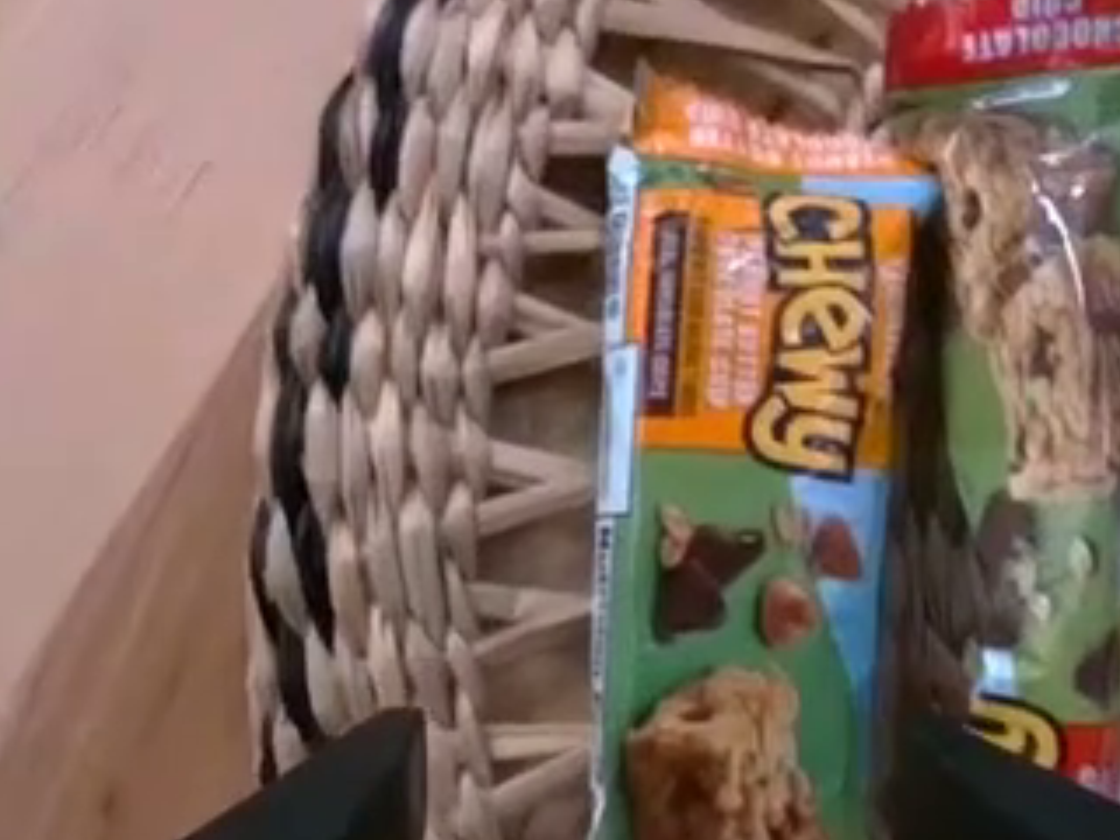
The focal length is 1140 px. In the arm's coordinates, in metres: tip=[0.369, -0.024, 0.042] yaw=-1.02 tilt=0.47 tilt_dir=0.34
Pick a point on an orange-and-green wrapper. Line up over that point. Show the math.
Orange-and-green wrapper: pixel (743, 603)
Spot straight below the gripper: (656, 766)
Error right in the picture ≈ 0.010 m
Error up in the picture ≈ 0.018 m
Picture right, in the arm's axes = (cos(yaw), sin(yaw)) = (cos(-1.02), sin(-1.02)) = (0.523, -0.852)
Picture up, in the arm's axes = (-sin(yaw), cos(yaw)) = (0.852, 0.523)
Move = error right × picture right + error up × picture up = 0.010 × (0.523, -0.852) + 0.018 × (0.852, 0.523) = (0.021, 0.001) m
New position = tip + move = (0.369, -0.024) + (0.021, 0.001) = (0.390, -0.023) m
Distance to move = √(0.021² + 0.001²) = 0.021 m
Already lined up (within 0.02 m)? 0.021 ≥ 0.02, so no
